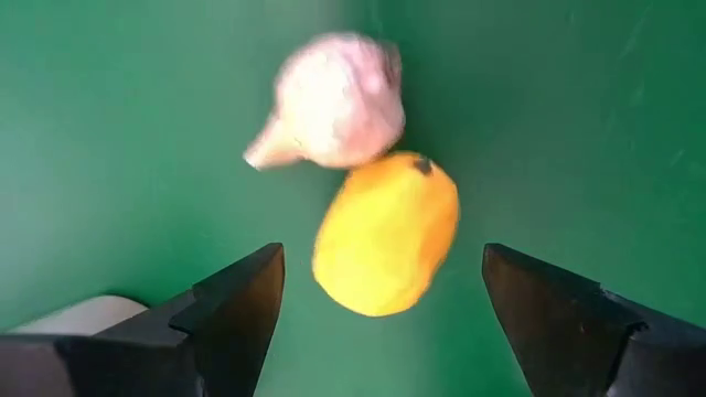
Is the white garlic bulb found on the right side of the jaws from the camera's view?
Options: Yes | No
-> No
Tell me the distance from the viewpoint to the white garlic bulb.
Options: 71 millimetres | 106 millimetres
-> 106 millimetres
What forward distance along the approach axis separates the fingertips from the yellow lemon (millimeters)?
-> 9 millimetres
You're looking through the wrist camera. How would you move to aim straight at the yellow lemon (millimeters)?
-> left 0 millimetres and up 6 millimetres
